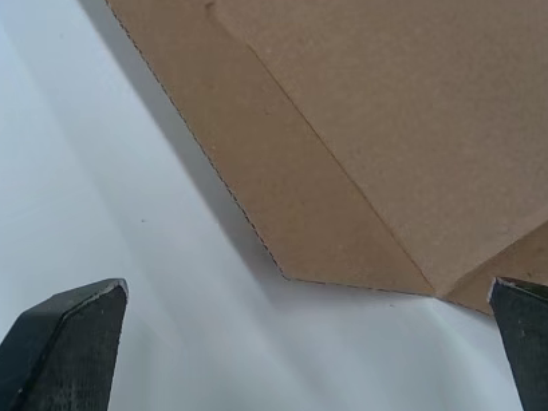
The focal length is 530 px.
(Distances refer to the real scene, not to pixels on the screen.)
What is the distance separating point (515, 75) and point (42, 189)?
139mm

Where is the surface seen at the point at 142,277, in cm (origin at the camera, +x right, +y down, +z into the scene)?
(-3.4, 1.9, 13.6)

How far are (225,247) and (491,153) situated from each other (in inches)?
3.06

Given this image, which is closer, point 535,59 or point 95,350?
point 95,350

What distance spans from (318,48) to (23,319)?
121mm

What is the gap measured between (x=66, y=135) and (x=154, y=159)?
2.7 centimetres

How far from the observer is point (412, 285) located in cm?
13.5

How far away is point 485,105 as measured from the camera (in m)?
0.154

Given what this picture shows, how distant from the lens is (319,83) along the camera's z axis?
15.8 cm

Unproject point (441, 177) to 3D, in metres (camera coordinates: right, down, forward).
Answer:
(0.046, -0.008, 0.146)

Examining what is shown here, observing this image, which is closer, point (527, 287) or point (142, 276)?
point (527, 287)

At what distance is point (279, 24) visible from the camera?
167 mm

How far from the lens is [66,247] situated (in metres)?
0.139

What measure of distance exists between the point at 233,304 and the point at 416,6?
107mm

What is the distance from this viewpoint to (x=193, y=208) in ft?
0.473

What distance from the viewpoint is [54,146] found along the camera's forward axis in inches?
5.96

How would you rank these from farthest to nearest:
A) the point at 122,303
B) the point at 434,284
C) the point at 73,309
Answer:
the point at 434,284
the point at 122,303
the point at 73,309

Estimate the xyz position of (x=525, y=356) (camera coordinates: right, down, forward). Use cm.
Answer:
(4.2, 2.5, 8.7)

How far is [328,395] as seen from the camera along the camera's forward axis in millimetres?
124

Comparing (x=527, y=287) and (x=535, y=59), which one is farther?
(x=535, y=59)

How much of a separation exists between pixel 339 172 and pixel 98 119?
72 millimetres

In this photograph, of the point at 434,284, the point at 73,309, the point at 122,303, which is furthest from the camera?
the point at 434,284

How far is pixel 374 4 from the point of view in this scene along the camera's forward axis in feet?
0.552
